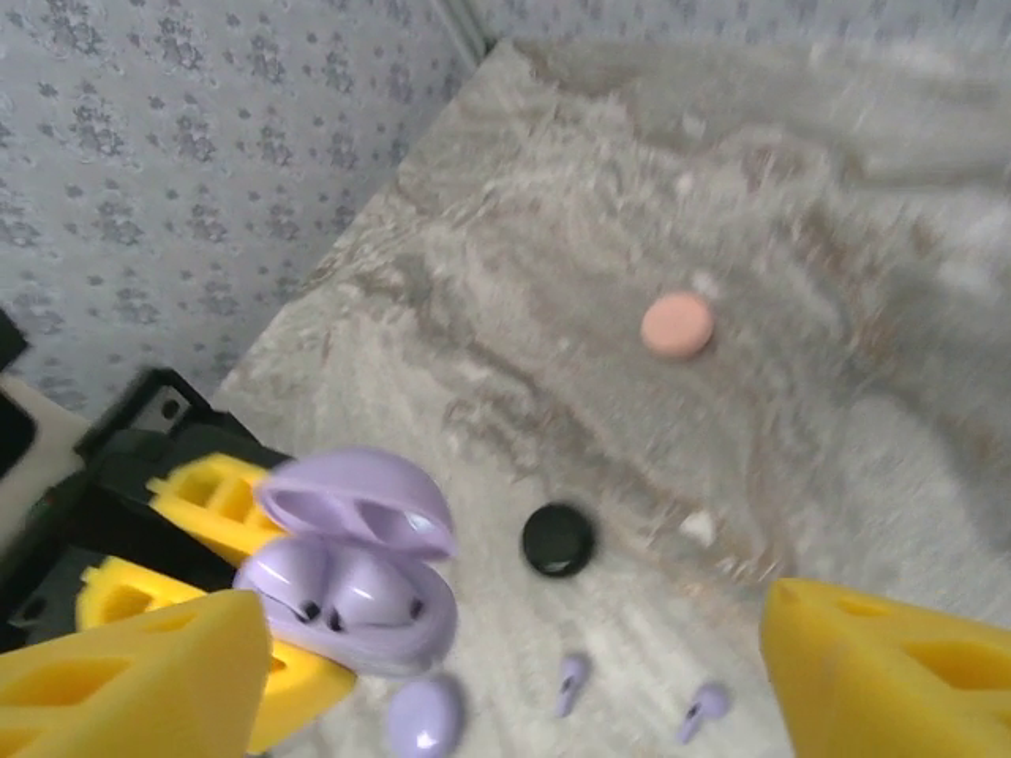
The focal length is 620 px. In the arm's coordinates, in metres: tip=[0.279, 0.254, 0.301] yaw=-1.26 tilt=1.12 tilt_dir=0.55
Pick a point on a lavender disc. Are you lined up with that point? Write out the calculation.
Lavender disc: pixel (424, 719)
Going straight down, the gripper lands at: (771, 749)
Gap right in the picture ≈ -0.198 m
Gap up in the picture ≈ 0.026 m
Picture right, in the arm's axes = (cos(yaw), sin(yaw)) = (cos(-1.26), sin(-1.26)) = (0.306, -0.952)
Picture up, in the arm's axes = (-sin(yaw), cos(yaw)) = (0.952, 0.306)
Move = gap right × picture right + gap up × picture up = -0.198 × (0.306, -0.952) + 0.026 × (0.952, 0.306) = (-0.036, 0.196) m
Target = tip + move = (0.279, 0.254) + (-0.036, 0.196) = (0.243, 0.450) m
Length of the move = √((-0.036)² + 0.196²) = 0.199 m
Lined up (within 0.02 m)? 0.199 ≥ 0.02, so no
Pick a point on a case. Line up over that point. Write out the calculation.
Case: pixel (395, 645)
Going straight down, the gripper lands at: (771, 749)
Gap right in the picture ≈ -0.036 m
Gap up in the picture ≈ 0.003 m
Picture right, in the arm's axes = (cos(yaw), sin(yaw)) = (cos(-1.26), sin(-1.26)) = (0.306, -0.952)
Picture up, in the arm's axes = (-sin(yaw), cos(yaw)) = (0.952, 0.306)
Move = gap right × picture right + gap up × picture up = -0.036 × (0.306, -0.952) + 0.003 × (0.952, 0.306) = (-0.008, 0.035) m
Target = tip + move = (0.279, 0.254) + (-0.008, 0.035) = (0.271, 0.289) m
Length of the move = √((-0.008)² + 0.035²) = 0.036 m
Lined up to begin with (within 0.02 m)? 0.036 ≥ 0.02, so no
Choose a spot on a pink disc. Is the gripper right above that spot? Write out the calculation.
Pink disc: pixel (676, 324)
Going straight down, the gripper lands at: (771, 749)
Gap right in the picture ≈ 0.005 m (measured parallel to the ground, though from here the point appears left of the landing spot)
Gap up in the picture ≈ 0.253 m
Picture right, in the arm's axes = (cos(yaw), sin(yaw)) = (cos(-1.26), sin(-1.26)) = (0.306, -0.952)
Picture up, in the arm's axes = (-sin(yaw), cos(yaw)) = (0.952, 0.306)
Move = gap right × picture right + gap up × picture up = 0.005 × (0.306, -0.952) + 0.253 × (0.952, 0.306) = (0.242, 0.073) m
Target = tip + move = (0.279, 0.254) + (0.242, 0.073) = (0.521, 0.327) m
Length of the move = √(0.242² + 0.073²) = 0.253 m
Lined up (within 0.02 m)? 0.253 ≥ 0.02, so no
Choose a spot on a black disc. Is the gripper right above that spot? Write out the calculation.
Black disc: pixel (558, 539)
Going straight down, the gripper lands at: (771, 749)
Gap right in the picture ≈ -0.096 m
Gap up in the picture ≈ 0.119 m
Picture right, in the arm's axes = (cos(yaw), sin(yaw)) = (cos(-1.26), sin(-1.26)) = (0.306, -0.952)
Picture up, in the arm's axes = (-sin(yaw), cos(yaw)) = (0.952, 0.306)
Move = gap right × picture right + gap up × picture up = -0.096 × (0.306, -0.952) + 0.119 × (0.952, 0.306) = (0.084, 0.128) m
Target = tip + move = (0.279, 0.254) + (0.084, 0.128) = (0.363, 0.382) m
Length of the move = √(0.084² + 0.128²) = 0.153 m
Lined up (within 0.02 m)? 0.153 ≥ 0.02, so no
